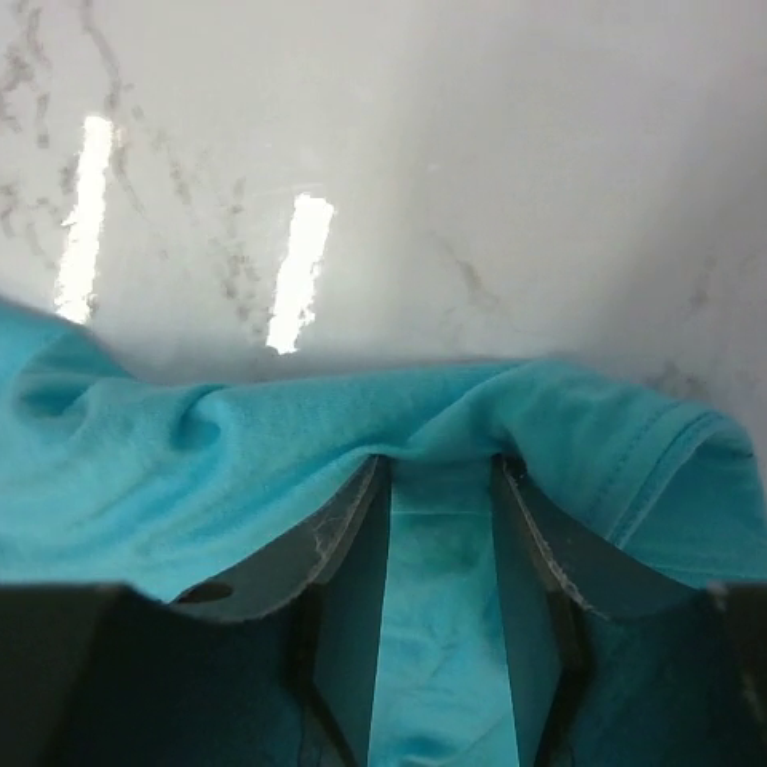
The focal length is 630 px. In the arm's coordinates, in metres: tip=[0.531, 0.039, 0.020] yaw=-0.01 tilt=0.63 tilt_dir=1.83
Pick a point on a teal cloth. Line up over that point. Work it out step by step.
Teal cloth: at (87, 472)
Spot straight below the gripper: (439, 472)
Error right in the image ~ -0.090 m
Error up in the image ~ -0.003 m
Image right, in the arm's axes = (cos(yaw), sin(yaw)) = (cos(-0.01), sin(-0.01)) = (1.000, -0.010)
Image up, in the arm's axes = (-sin(yaw), cos(yaw)) = (0.010, 1.000)
Move = error right * image right + error up * image up = -0.090 * (1.000, -0.010) + (-0.003) * (0.010, 1.000) = (-0.090, -0.002) m
Goal = tip + move = (0.531, 0.039) + (-0.090, -0.002) = (0.441, 0.037) m
Distance to move = sqrt((-0.090)**2 + (-0.002)**2) = 0.090 m
Already lined up (within 0.02 m)? 0.090 >= 0.02, so no
